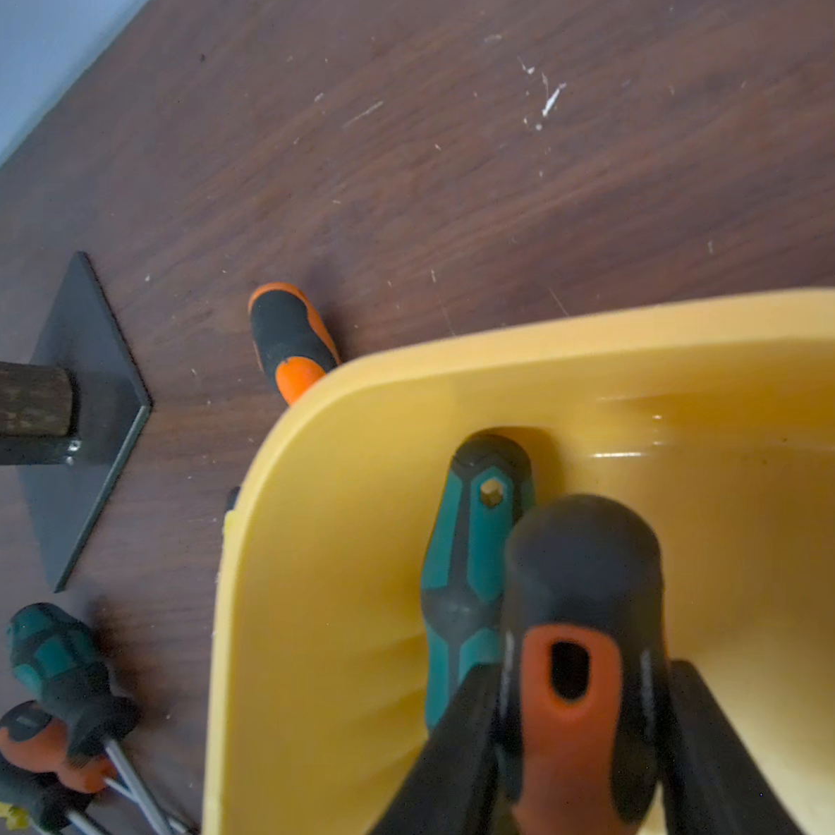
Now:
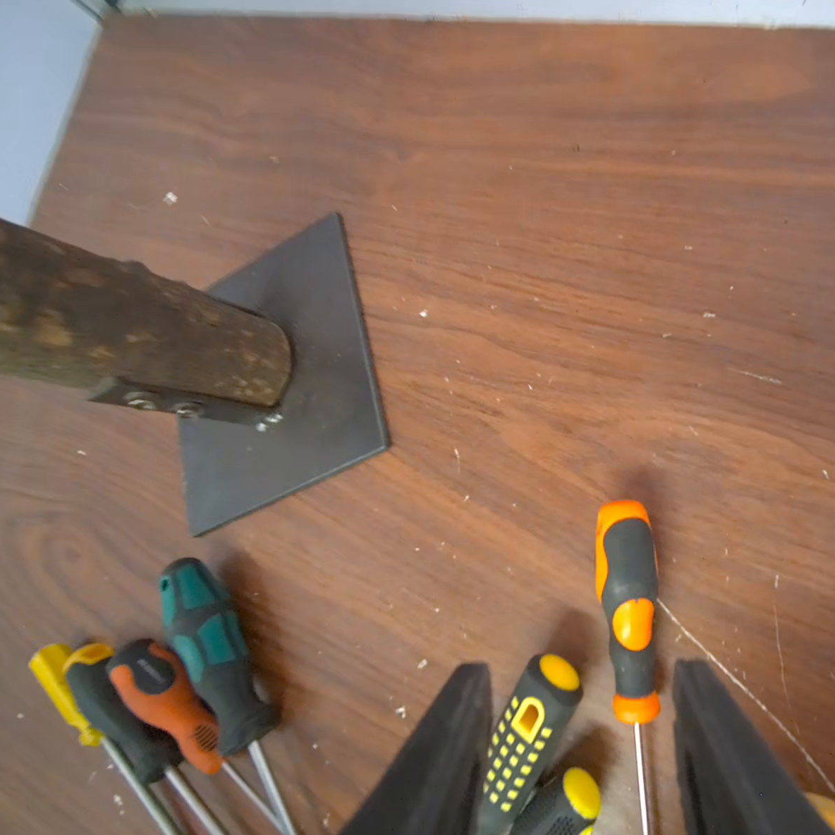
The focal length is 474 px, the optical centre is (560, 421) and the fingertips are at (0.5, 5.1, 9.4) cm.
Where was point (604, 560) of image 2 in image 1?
[253, 339]
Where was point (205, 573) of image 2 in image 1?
[52, 610]
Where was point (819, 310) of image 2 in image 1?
[389, 16]
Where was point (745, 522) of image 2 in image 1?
[395, 244]
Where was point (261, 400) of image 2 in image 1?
[49, 430]
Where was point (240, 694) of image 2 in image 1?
[82, 693]
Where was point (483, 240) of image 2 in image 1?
[167, 184]
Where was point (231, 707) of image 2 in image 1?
[72, 708]
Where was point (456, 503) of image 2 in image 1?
[203, 413]
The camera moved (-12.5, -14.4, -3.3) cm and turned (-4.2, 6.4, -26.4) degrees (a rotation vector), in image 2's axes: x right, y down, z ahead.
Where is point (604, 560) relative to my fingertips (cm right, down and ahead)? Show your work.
In image 1: (253, 339)
Lens distortion: small
Without the rotation = (253, 339) rotated by (4.2, -6.4, 26.4) degrees = (250, 140)
Shift in y = 140 − 560 = -420 px
Pixels from centre = 140 − 421 = -281 px
Depth = (focal length × move down − pixels from centre × move ahead) ÷ shift = (474 × (-14.4) − (-281) × (-3.3)) ÷ (-420) = (-6825.6 − 927.3) ÷ (-420) = -7752.9 ÷ (-420) = 18.5 cm
Right of the camera ≈ 1.7 cm
Down from the camera ≈ 5.1 cm
From the fingertips = (right, down, depth) − fingertips = (1.7, 5.1, 18.5) − (0.5, 5.1, 9.4) = (1.2, 0.0, 9.1) cm
Between the fingers? no
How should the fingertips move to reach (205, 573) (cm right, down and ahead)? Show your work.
In image 1: (52, 610)
Lens distortion: small
Without the rotation = (52, 610) rotated by (4.2, -6.4, 26.4) degrees = (-101, 307)
Shift in x = -101 − 205 = -306 px
Pixels from centre = -101 − 560 = -661 px
Depth = (focal length × move right − pixels from centre × move ahead) ÷ shift = (474 × (-12.5) − (-661) × (-3.3)) ÷ (-306) = (-5925 − 2181.3) ÷ (-306) = -8106.3 ÷ (-306) = 26.5 cm
Right of the camera ≈ -20.0 cm
Down from the camera ≈ 8.0 cm
From the fingertips = (right, down, depth) − fingertips = (-20.0, 8.0, 26.5) − (0.5, 5.1, 9.4) = (-20.5, 2.9, 17.1) cm
Between the fingers? no
